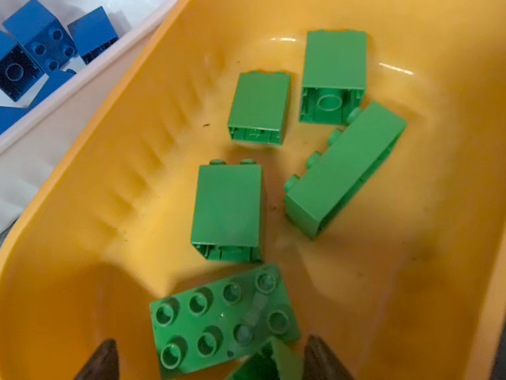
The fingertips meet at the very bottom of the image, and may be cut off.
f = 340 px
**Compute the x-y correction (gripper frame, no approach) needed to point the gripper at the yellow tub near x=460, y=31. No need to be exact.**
right 13 cm / up 7 cm

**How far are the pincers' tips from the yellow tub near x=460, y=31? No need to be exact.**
18 cm

